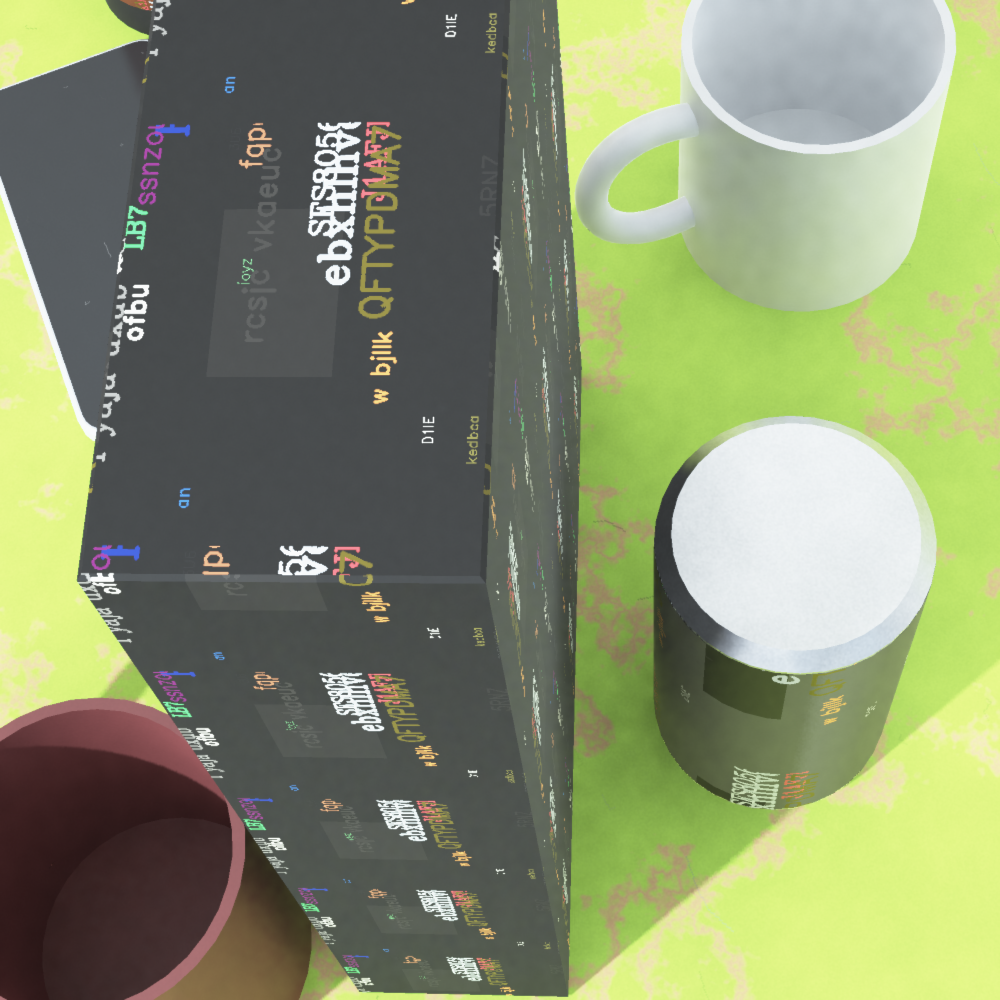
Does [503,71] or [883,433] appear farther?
[883,433]

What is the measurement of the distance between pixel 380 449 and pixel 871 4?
369 millimetres

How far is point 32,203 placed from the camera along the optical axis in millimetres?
660

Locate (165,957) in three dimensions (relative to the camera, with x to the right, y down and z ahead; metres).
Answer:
(-0.093, 0.127, 0.558)

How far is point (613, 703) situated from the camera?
584 mm

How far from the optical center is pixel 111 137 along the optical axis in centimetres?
66.9

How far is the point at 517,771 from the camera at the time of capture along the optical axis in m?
0.36

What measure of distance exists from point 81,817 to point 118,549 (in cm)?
28.5

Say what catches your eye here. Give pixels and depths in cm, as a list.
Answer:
- box (358,463): 28.5 cm
- can (785,607): 46.2 cm

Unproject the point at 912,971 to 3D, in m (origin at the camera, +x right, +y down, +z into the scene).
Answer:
(0.112, 0.128, 0.546)

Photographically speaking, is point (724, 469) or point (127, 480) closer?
point (127, 480)

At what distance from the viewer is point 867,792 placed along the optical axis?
56.8cm

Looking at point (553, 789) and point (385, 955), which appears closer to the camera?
point (553, 789)

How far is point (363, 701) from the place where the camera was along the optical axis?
325mm

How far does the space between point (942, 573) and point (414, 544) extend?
1.133 feet

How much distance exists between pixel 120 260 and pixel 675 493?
204 mm

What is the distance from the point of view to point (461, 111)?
1.014ft

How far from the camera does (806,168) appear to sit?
56.1 centimetres
